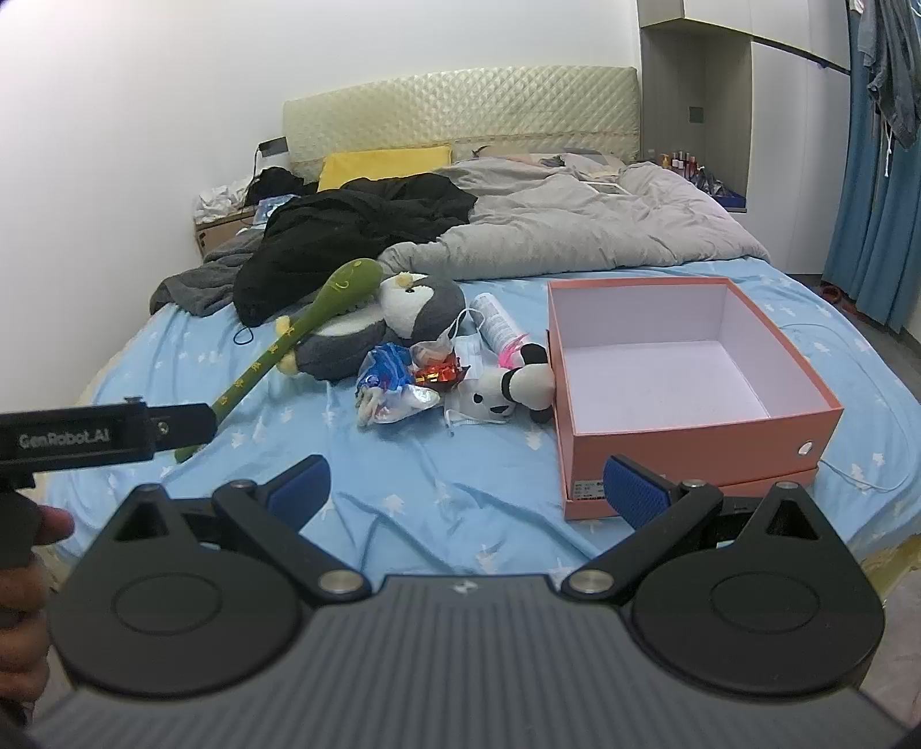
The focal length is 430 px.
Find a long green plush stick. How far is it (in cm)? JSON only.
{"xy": [353, 282], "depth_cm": 63.6}
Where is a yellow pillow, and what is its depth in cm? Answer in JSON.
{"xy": [388, 162], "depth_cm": 184.6}
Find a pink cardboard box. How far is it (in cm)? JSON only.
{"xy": [673, 375], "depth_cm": 58.5}
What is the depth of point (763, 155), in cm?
147.7
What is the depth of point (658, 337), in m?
0.65
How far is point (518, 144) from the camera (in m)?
1.91
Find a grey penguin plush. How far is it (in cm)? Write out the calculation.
Position in the image: (414, 307)
Edges: (279, 368), (459, 287)
Span in pixels = sqrt((459 - 279)^2 + (368 - 287)^2) = 197 px
True span: about 31.9 cm
Depth = focal length * true span / span in pixels = 430 * 31.9 / 197 = 69.6 cm
